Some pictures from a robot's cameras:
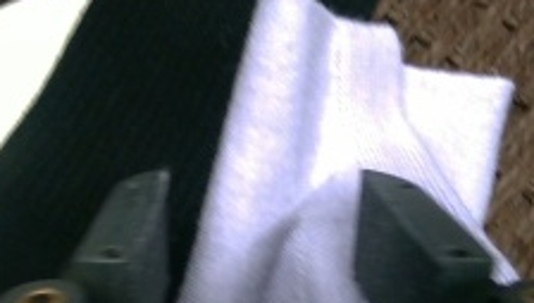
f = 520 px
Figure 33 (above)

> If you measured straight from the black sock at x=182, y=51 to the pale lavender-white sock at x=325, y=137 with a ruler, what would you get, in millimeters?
42
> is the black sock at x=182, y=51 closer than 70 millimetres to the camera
no
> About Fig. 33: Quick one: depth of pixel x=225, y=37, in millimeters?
131
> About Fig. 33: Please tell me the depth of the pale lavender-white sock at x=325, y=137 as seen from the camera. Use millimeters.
119
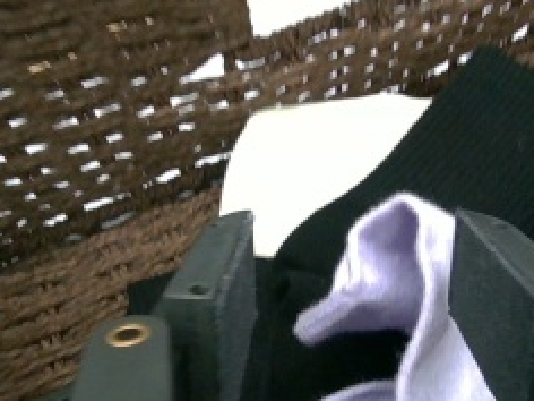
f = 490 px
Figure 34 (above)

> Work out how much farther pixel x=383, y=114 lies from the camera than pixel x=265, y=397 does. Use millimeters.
71
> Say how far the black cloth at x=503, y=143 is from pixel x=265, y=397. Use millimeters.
128
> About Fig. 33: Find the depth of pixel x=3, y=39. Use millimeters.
141
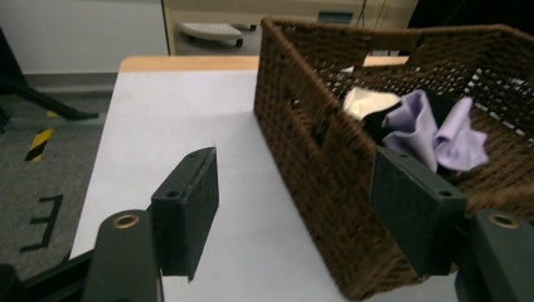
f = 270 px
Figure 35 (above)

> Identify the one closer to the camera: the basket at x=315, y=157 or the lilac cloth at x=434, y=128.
basket
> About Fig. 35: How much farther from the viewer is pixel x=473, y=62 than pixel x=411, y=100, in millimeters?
138
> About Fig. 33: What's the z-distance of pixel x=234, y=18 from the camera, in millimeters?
133
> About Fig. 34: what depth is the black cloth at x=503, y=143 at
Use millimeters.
184
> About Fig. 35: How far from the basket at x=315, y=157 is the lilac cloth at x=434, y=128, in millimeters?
164
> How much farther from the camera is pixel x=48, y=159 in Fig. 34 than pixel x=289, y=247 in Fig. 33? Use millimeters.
80
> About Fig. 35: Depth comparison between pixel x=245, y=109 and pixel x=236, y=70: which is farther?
pixel x=236, y=70
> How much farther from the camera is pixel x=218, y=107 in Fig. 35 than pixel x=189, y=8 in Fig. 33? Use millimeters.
243
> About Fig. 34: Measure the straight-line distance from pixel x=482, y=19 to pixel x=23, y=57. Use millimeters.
197
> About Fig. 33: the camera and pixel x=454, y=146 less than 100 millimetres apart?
no
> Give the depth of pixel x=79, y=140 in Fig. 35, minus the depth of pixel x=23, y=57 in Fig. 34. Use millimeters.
977
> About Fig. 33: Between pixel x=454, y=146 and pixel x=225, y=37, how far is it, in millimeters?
61
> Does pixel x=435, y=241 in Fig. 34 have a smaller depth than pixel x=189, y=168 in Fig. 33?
yes
